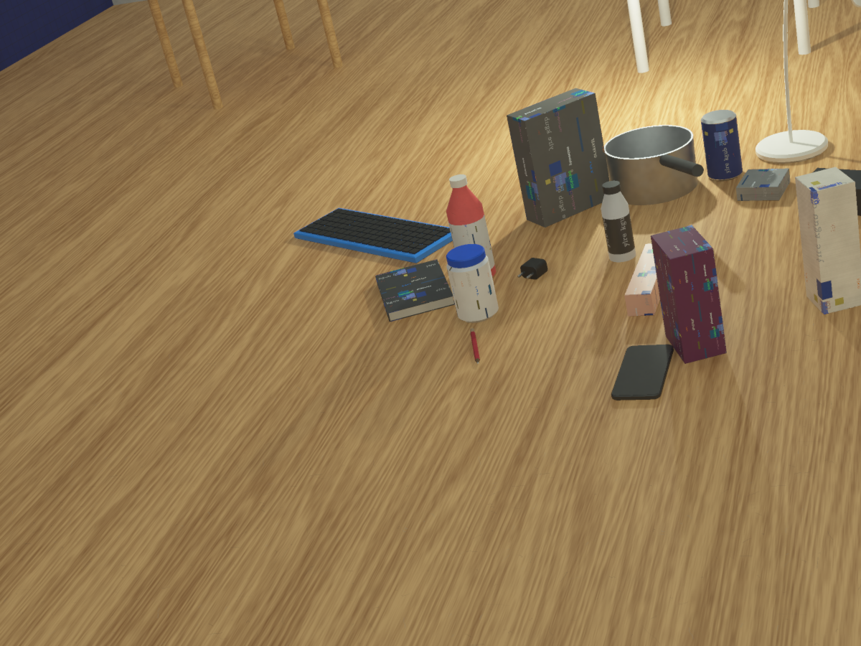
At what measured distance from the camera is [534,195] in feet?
8.265

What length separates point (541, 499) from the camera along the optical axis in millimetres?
1747

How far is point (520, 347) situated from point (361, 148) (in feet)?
3.890

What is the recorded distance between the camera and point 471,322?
2.244 meters

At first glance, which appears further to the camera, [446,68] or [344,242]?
[446,68]

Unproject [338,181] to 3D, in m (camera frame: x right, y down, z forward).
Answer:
(-0.207, -0.317, 3.012)

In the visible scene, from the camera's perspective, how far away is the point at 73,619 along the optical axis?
5.676ft

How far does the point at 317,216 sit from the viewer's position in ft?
9.337

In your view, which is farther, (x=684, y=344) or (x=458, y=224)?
(x=458, y=224)

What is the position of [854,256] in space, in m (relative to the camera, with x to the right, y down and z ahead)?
(0.627, -0.098, 1.984)

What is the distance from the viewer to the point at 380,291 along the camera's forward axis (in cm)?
239.4

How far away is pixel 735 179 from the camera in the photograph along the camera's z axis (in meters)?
2.549

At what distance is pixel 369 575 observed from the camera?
1.679 m

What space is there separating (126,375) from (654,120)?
4.249 feet

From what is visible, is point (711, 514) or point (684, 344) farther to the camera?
point (684, 344)

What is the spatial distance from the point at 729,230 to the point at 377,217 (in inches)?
28.92

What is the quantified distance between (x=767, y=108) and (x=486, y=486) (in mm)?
1402
